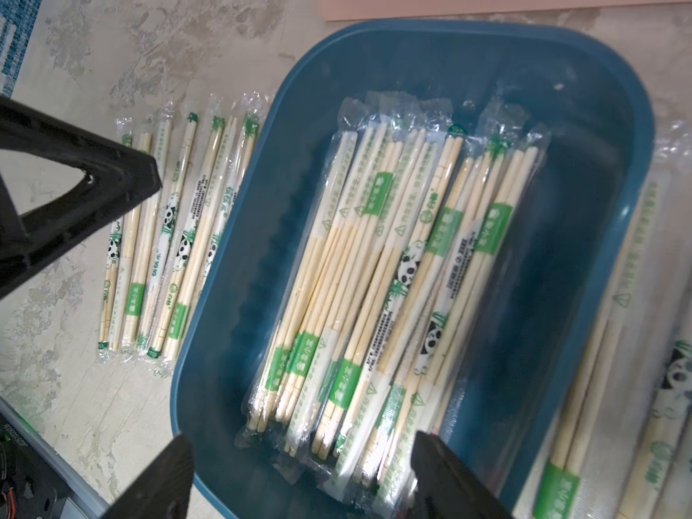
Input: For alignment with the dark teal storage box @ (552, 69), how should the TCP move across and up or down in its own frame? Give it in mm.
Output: right 107 mm; up 103 mm
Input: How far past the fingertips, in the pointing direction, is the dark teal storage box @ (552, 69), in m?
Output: 0.100 m
